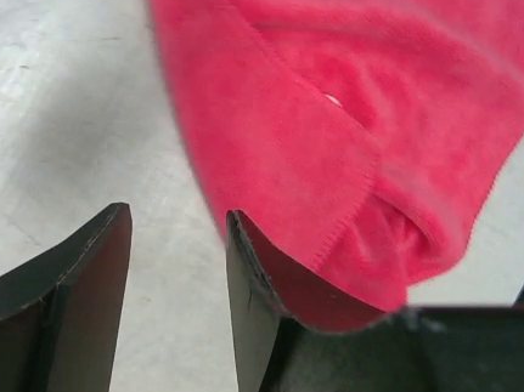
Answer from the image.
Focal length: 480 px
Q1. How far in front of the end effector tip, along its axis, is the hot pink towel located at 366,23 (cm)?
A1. 15.1

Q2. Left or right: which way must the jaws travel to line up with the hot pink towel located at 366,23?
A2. right

